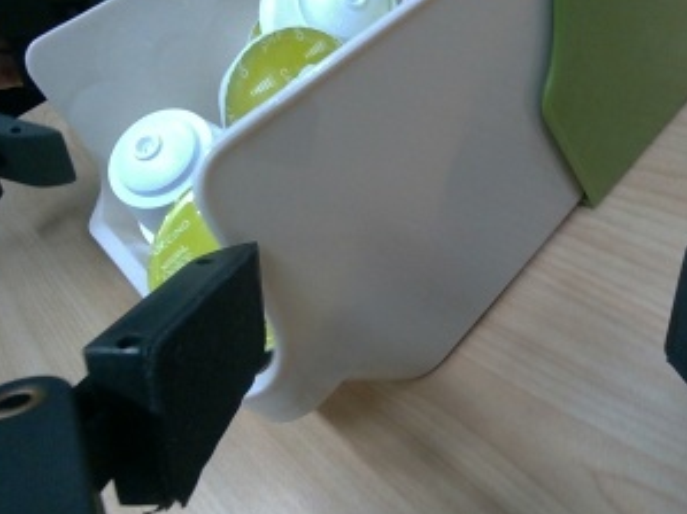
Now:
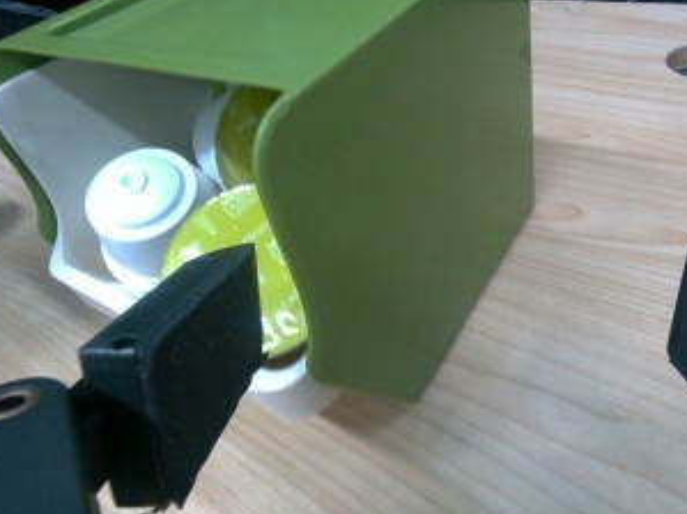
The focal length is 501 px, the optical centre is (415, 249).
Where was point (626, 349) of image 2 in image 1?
out of view
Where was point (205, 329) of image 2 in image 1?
on the gripper
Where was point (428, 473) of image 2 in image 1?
[628, 242]
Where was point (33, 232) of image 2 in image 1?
hidden
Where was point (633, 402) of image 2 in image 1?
out of view
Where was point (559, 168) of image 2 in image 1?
out of view
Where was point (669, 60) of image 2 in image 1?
out of view
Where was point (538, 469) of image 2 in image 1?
out of view
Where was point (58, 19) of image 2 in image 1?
moved
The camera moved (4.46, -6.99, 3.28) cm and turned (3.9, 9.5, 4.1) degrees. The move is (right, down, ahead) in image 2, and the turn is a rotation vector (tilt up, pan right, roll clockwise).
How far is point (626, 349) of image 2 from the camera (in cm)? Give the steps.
Same point in image 1: out of view, so can't triangulate
Depth by eye ≈ 18.6 cm
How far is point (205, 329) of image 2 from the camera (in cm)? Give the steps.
Same point in image 1: it moves with the camera, so can't triangulate
Depth by eye ≈ 7.2 cm
